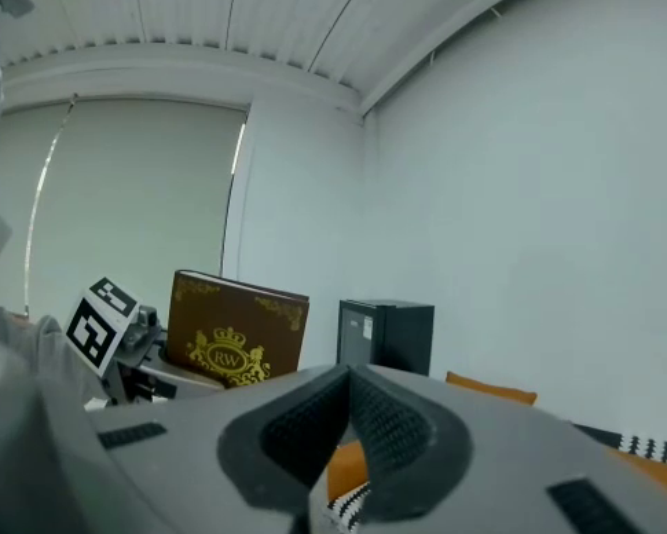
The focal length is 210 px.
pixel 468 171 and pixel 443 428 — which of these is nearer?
pixel 443 428

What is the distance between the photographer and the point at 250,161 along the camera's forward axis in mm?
1290

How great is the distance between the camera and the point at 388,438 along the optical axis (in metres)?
0.066

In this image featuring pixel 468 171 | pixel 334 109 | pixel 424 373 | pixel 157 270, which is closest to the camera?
pixel 468 171

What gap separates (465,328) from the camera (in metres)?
0.855

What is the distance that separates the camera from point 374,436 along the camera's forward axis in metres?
0.074

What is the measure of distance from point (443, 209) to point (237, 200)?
1251 mm

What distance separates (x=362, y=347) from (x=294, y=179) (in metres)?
1.185

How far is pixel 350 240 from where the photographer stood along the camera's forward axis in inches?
61.26

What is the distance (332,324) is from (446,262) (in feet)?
2.904

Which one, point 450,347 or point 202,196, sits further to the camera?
point 202,196

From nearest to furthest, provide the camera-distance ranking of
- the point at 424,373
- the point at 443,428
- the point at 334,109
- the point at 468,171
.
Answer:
the point at 443,428, the point at 468,171, the point at 424,373, the point at 334,109

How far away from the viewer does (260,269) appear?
1303 millimetres

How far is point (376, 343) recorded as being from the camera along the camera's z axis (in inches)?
34.33

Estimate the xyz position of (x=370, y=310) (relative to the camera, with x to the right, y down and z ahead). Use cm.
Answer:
(16.8, 19.8, 92.5)

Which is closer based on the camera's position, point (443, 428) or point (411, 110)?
point (443, 428)

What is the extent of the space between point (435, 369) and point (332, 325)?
75.3 cm

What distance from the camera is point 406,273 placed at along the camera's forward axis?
4.032ft

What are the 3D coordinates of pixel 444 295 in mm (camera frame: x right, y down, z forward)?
(572, 148, 980)

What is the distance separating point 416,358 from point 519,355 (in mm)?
490

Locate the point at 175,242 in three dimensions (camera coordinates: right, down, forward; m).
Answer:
(-1.117, -0.164, 1.273)

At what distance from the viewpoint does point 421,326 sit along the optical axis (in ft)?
3.250

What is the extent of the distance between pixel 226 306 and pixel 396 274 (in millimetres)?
1228
